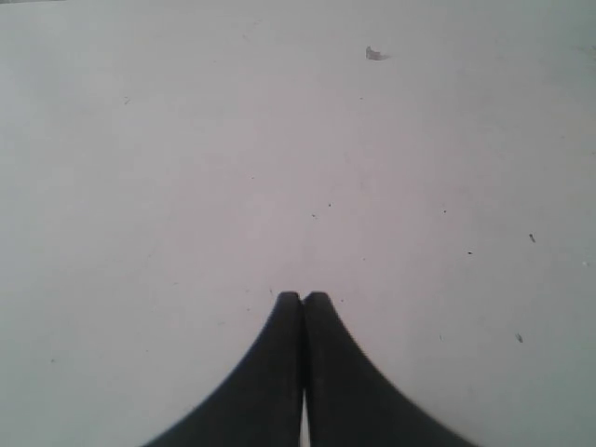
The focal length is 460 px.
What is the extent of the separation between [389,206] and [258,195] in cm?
9.8

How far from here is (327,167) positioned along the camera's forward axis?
0.36m

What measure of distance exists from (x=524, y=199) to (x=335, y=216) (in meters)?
0.13

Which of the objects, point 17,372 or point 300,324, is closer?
point 300,324

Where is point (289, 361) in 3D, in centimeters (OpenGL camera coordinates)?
(-0.1, -2.9, -8.3)

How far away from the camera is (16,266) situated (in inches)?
12.60

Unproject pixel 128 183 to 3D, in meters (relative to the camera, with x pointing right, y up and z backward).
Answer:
(-0.136, 0.015, -0.373)

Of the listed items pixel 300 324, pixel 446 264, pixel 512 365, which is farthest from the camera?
pixel 446 264

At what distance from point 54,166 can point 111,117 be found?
0.08m

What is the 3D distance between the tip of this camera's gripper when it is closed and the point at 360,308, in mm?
154

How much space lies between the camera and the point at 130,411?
0.786 ft

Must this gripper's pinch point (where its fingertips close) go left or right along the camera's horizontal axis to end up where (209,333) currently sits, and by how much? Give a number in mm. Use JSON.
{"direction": "left", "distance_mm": 52}

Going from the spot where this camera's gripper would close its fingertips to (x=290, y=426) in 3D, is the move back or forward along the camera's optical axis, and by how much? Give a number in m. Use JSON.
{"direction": "back", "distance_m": 0.056}

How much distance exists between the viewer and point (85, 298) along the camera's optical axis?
294 millimetres

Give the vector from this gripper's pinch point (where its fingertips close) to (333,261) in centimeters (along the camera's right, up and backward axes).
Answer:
(2.2, -0.6, -17.4)

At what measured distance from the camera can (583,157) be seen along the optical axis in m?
0.34

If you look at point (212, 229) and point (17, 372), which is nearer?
point (17, 372)

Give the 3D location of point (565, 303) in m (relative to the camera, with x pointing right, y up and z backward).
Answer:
(0.150, -0.056, -0.257)

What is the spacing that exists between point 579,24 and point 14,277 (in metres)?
0.57

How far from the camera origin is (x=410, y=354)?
0.24m

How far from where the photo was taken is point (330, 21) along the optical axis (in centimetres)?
55.3

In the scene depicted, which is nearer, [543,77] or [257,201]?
[257,201]

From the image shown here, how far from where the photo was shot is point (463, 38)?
1.606 feet

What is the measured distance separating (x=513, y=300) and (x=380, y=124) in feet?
0.62

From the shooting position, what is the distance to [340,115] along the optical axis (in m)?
0.41

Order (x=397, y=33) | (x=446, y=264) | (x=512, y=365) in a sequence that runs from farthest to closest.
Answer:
(x=397, y=33)
(x=446, y=264)
(x=512, y=365)

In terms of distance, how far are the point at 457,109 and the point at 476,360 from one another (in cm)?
23.4
